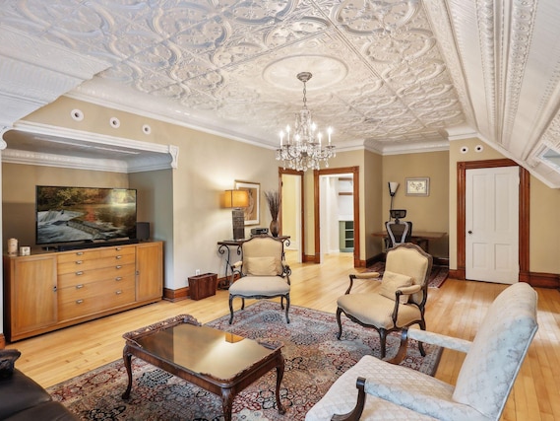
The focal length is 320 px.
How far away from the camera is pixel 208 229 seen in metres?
5.12

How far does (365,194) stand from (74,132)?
5394mm

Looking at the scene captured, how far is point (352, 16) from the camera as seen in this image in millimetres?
2342

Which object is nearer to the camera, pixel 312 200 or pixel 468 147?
pixel 468 147

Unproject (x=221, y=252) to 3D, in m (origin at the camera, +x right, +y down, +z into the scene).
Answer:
(-0.98, 0.71, 5.36)

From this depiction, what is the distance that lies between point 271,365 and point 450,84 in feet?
11.6

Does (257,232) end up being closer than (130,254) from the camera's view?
No

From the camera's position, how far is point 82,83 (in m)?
3.34

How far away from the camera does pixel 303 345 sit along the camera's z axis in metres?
3.14

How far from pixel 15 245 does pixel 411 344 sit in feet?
14.1

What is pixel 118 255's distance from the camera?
412 centimetres

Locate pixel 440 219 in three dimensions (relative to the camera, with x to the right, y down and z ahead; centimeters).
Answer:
(353, 20, 705)

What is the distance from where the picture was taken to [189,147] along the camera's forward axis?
4.79 m

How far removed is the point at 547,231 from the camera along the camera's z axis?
5.28m

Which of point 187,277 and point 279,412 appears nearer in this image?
point 279,412

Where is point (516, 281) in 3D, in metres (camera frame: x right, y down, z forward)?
(4.00, 1.20, 5.44)

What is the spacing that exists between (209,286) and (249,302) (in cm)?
72

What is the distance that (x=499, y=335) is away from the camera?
132 centimetres

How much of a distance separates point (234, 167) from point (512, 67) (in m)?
4.22

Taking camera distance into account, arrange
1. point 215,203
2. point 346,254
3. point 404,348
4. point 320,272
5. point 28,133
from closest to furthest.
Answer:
point 404,348
point 28,133
point 215,203
point 320,272
point 346,254

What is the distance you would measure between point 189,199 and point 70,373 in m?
2.66

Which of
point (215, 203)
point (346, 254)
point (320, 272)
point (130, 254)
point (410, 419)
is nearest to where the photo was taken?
point (410, 419)

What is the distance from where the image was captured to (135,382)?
2495 mm
